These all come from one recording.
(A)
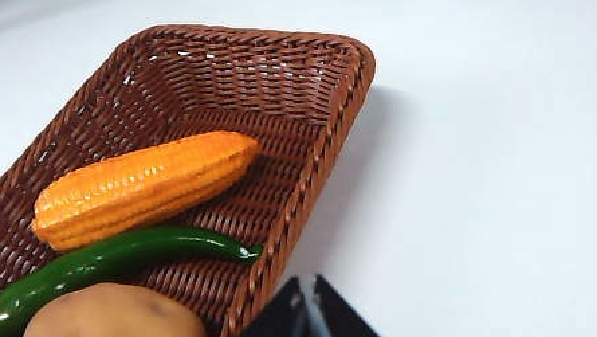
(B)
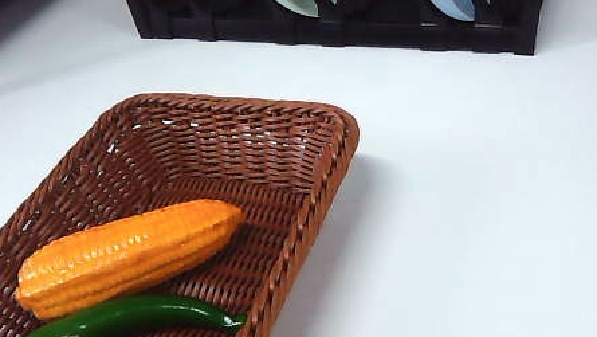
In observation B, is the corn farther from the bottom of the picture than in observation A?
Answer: no
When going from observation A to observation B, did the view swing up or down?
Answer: up
